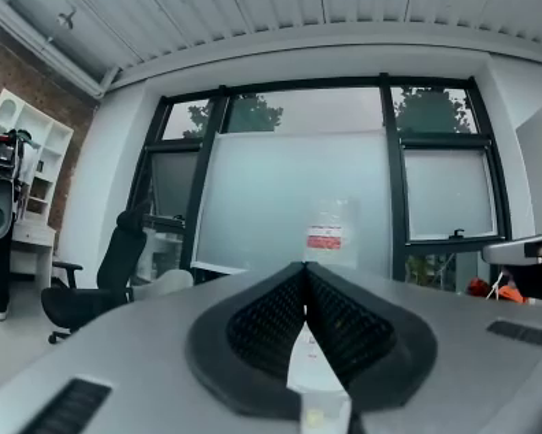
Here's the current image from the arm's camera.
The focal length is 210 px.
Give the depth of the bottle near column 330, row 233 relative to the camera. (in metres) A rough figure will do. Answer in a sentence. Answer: The bottle near column 330, row 233 has a depth from the camera of 0.90 metres.
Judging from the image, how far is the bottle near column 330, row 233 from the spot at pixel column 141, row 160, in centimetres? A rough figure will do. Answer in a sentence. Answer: Measured point to point, the bottle near column 330, row 233 and the spot at pixel column 141, row 160 are 228 centimetres apart.
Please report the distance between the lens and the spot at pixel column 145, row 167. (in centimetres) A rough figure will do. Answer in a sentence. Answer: The distance between the lens and the spot at pixel column 145, row 167 is 220 centimetres.
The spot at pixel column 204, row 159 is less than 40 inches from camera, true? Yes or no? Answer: no
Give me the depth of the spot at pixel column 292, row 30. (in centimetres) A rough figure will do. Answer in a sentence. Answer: The spot at pixel column 292, row 30 is at a depth of 134 centimetres.
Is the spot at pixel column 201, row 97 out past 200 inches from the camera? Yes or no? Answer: no
